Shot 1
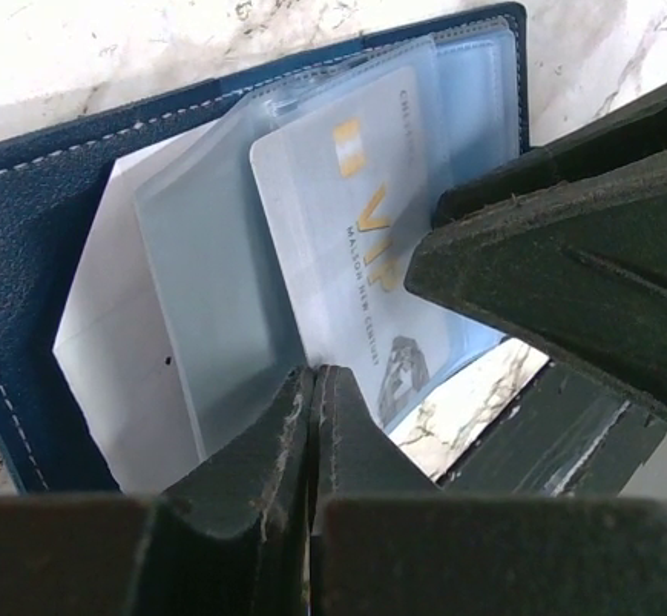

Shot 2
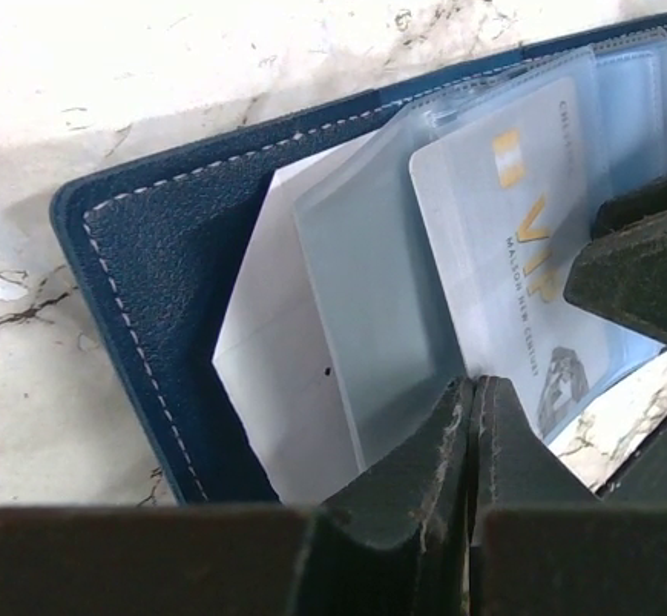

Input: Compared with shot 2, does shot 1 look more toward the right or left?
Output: right
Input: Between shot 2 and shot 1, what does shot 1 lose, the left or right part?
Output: left
